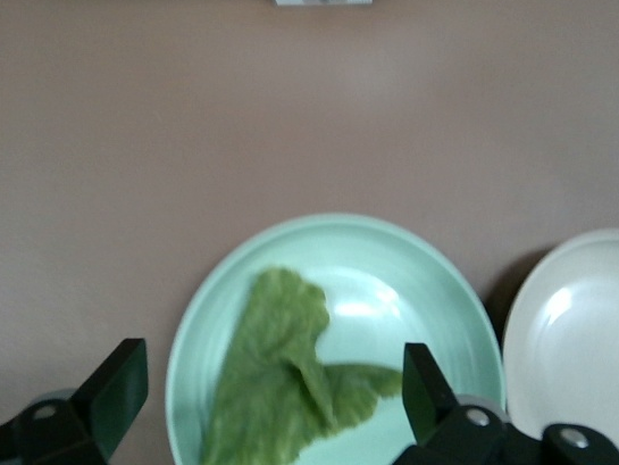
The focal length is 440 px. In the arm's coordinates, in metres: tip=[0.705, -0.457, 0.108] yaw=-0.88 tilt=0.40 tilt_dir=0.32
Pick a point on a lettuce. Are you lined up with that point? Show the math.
Lettuce: at (277, 385)
Where the gripper would land: (261, 350)
Error right in the picture ≈ 0.009 m
Error up in the picture ≈ -0.020 m
Picture right, in the arm's axes = (cos(yaw), sin(yaw)) = (cos(-0.88), sin(-0.88)) = (0.637, -0.771)
Picture up, in the arm's axes = (-sin(yaw), cos(yaw)) = (0.771, 0.637)
Move = error right × picture right + error up × picture up = 0.009 × (0.637, -0.771) + (-0.020) × (0.771, 0.637) = (-0.010, -0.020) m
Goal = tip + move = (0.705, -0.457) + (-0.010, -0.020) = (0.695, -0.477) m
Distance to move = √((-0.010)² + (-0.020)²) = 0.022 m
Lined up (within 0.02 m)? 0.022 ≥ 0.02, so no
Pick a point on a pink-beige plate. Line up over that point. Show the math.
Pink-beige plate: at (595, 340)
Where the gripper would land: (261, 350)
Error right in the picture ≈ 0.225 m
Error up in the picture ≈ 0.001 m
Picture right, in the arm's axes = (cos(yaw), sin(yaw)) = (cos(-0.88), sin(-0.88)) = (0.637, -0.771)
Picture up, in the arm's axes = (-sin(yaw), cos(yaw)) = (0.771, 0.637)
Move = error right × picture right + error up × picture up = 0.225 × (0.637, -0.771) + 0.001 × (0.771, 0.637) = (0.144, -0.173) m
Goal = tip + move = (0.705, -0.457) + (0.144, -0.173) = (0.849, -0.630) m
Distance to move = √(0.144² + (-0.173)²) = 0.225 m
Lined up before moving (within 0.02 m)? 0.225 ≥ 0.02, so no
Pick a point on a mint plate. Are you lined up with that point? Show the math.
Mint plate: at (413, 283)
Where the gripper would land: (261, 350)
Error right in the picture ≈ 0.095 m
Error up in the picture ≈ 0.038 m
Picture right, in the arm's axes = (cos(yaw), sin(yaw)) = (cos(-0.88), sin(-0.88)) = (0.637, -0.771)
Picture up, in the arm's axes = (-sin(yaw), cos(yaw)) = (0.771, 0.637)
Move = error right × picture right + error up × picture up = 0.095 × (0.637, -0.771) + 0.038 × (0.771, 0.637) = (0.090, -0.049) m
Goal = tip + move = (0.705, -0.457) + (0.090, -0.049) = (0.795, -0.506) m
Distance to move = √(0.090² + (-0.049)²) = 0.102 m
Lined up (within 0.02 m)? 0.102 ≥ 0.02, so no
